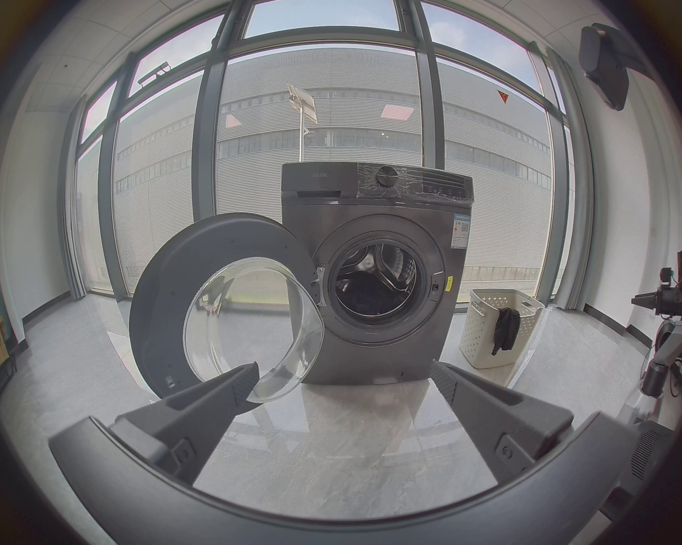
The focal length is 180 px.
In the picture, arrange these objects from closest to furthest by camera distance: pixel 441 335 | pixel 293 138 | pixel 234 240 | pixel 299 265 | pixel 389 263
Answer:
pixel 234 240 → pixel 299 265 → pixel 441 335 → pixel 389 263 → pixel 293 138

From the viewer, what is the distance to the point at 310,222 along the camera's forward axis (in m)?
0.517

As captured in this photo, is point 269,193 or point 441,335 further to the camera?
point 269,193

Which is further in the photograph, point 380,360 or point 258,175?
point 258,175

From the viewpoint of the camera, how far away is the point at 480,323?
2.408ft

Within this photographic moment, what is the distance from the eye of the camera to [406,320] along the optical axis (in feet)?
2.046

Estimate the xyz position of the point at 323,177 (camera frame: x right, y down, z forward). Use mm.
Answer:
(-47, -261, 474)

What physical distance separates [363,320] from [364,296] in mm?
175

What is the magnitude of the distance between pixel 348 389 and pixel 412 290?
19.56 inches

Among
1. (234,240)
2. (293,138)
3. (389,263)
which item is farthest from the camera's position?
(293,138)

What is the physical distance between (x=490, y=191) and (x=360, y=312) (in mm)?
1315

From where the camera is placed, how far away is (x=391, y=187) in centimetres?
47.8

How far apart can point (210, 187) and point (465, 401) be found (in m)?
1.496

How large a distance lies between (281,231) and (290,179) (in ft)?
0.629

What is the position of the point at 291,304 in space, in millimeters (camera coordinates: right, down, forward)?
(-109, 73, 404)

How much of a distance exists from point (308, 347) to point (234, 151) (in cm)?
133.4

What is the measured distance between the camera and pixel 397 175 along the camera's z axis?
0.468 metres

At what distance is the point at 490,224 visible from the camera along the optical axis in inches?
44.56

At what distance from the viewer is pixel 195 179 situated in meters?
0.915

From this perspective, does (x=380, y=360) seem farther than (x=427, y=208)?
Yes

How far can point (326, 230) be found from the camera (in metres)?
0.525

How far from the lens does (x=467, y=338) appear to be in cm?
83.6

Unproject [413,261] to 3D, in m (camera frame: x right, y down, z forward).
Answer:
(0.247, -0.036, 0.595)
